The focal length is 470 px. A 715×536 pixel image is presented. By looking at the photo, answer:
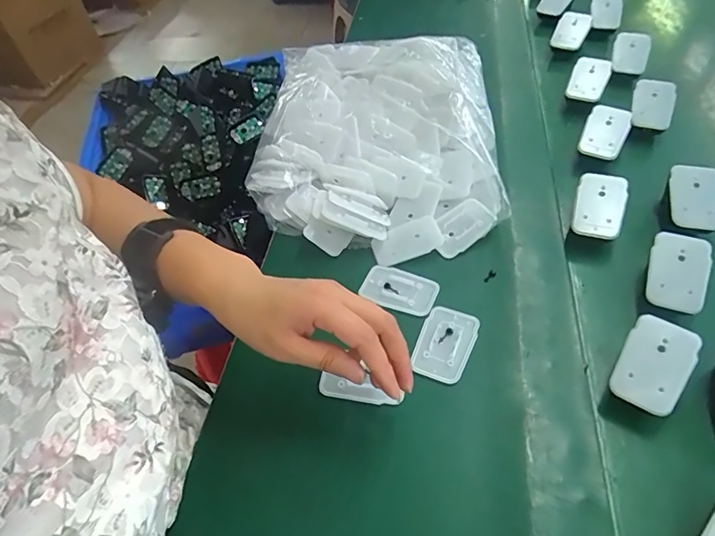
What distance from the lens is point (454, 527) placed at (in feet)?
1.064

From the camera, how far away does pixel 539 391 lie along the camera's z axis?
1.208ft

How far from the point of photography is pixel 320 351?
0.312m

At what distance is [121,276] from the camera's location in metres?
0.264

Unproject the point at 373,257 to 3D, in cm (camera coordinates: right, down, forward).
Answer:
(1.6, -1.1, 47.3)

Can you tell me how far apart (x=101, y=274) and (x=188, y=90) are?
0.719 metres

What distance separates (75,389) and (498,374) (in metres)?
0.295

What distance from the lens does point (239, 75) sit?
34.67 inches

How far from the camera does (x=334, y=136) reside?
0.525 metres

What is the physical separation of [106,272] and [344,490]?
0.737 ft

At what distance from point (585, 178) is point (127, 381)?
0.435 meters

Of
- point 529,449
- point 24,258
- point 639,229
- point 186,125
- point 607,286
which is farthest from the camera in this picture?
point 186,125

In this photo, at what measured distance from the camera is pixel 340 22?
1534mm

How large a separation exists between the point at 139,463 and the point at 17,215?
131 millimetres

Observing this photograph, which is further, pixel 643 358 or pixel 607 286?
pixel 607 286

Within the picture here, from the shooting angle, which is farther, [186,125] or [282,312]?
[186,125]

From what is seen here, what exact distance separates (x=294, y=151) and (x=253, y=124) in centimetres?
34.6

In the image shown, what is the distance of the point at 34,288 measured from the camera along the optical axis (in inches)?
7.94

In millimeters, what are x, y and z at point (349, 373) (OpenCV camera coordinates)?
(-6, 70, 313)

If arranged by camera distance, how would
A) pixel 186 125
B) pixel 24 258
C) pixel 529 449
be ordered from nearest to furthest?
pixel 24 258
pixel 529 449
pixel 186 125

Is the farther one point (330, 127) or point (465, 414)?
point (330, 127)

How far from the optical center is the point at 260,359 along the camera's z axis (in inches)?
15.11

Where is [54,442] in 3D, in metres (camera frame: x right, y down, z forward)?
(-0.133, 0.077, 0.206)
